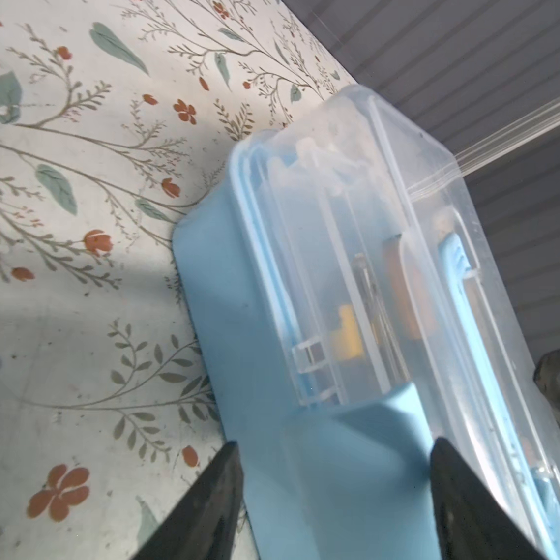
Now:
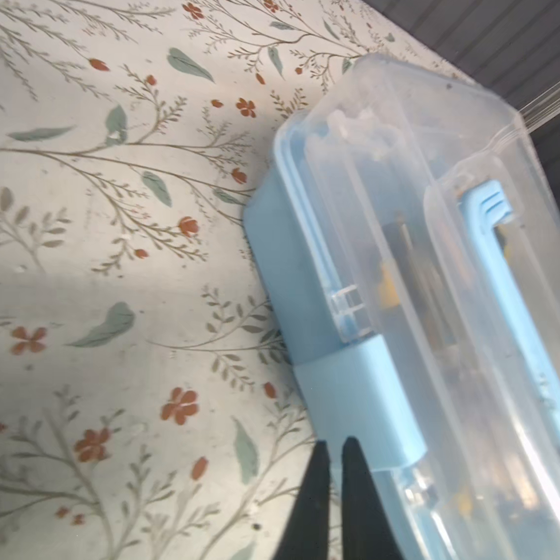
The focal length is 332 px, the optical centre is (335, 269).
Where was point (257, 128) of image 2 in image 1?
[196, 137]
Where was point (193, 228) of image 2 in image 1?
[105, 246]
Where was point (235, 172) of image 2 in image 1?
[166, 183]
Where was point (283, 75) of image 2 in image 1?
[230, 86]
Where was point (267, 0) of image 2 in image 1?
[217, 4]
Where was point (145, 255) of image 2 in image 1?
[28, 276]
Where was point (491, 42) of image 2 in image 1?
[420, 101]
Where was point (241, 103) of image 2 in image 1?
[179, 105]
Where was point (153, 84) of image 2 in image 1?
[66, 58]
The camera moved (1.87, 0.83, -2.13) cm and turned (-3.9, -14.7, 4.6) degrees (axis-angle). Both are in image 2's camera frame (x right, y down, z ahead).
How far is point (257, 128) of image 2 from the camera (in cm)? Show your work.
Match in image 1: (196, 137)
Lens distortion: small, but non-square pixels can throw off triangulation
Depth ≈ 25.4 cm
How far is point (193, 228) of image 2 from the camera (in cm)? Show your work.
Match in image 1: (105, 246)
Lens distortion: small
Without the rotation = (105, 246) rotated by (3.9, 14.7, -4.6) degrees = (212, 241)
Disparity in x = 212 − 193 = 19 px
Pixels from centre = 212 − 335 = -123 px
Depth = (focal length × move right − pixels from centre × move ahead) / disparity = (332 × 1.87 − (-123) × (-2.13)) / 19 = (620.84 − 261.99) / 19 = 358.85 / 19 = 18.9 cm
